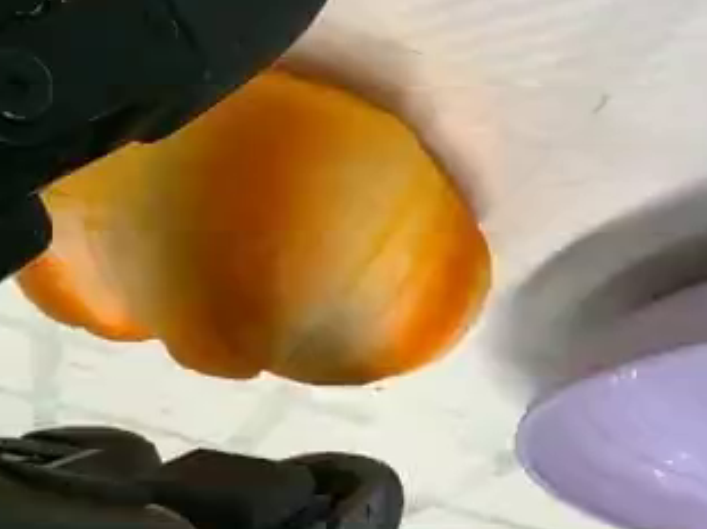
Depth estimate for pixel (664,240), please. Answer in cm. Maybe 19.4 cm.
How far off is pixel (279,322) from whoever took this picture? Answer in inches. 6.3 in.
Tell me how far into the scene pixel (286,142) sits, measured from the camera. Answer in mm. Around 152 mm.
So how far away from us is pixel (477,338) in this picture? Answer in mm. 252 mm from the camera.
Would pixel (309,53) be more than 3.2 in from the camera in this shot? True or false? true
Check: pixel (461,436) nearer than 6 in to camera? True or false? false
